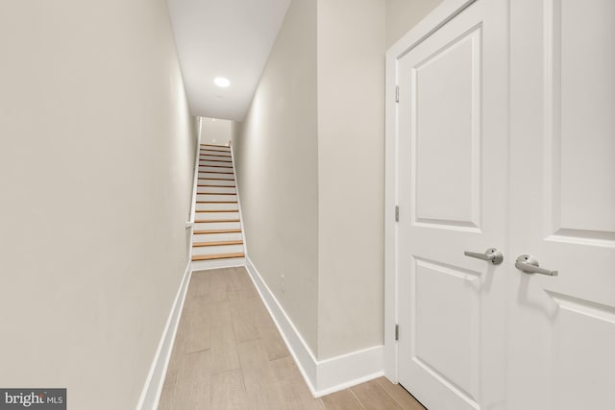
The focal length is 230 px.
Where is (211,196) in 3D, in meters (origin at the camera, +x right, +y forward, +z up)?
(-2.01, 4.89, 0.18)

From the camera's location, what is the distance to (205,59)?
7.90 feet

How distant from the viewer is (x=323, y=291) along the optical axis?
4.28 feet

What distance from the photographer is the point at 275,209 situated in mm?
2193

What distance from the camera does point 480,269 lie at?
97 centimetres

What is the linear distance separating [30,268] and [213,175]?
541 centimetres

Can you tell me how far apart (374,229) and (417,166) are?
442 mm

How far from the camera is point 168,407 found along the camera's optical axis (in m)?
1.18

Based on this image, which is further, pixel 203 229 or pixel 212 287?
pixel 203 229

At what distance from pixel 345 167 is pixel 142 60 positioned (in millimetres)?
1182

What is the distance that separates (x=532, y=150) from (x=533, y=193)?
0.15 meters

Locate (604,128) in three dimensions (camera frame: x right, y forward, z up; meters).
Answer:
(0.85, 0.67, 0.22)

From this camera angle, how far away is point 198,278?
313 cm

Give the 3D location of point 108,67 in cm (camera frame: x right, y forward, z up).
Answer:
(-67, 78, 46)

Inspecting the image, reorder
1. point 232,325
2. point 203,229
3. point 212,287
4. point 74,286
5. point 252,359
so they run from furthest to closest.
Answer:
point 203,229 > point 212,287 > point 232,325 > point 252,359 > point 74,286

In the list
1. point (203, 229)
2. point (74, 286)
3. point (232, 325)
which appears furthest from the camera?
point (203, 229)

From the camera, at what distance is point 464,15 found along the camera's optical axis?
1.00 metres

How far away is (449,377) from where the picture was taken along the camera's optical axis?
1.08 metres

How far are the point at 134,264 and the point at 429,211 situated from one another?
1401 millimetres

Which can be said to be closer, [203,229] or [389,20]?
[389,20]

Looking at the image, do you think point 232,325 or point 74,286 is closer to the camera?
point 74,286

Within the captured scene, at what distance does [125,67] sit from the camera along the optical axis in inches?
36.9

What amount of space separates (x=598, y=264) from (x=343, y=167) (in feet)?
3.28
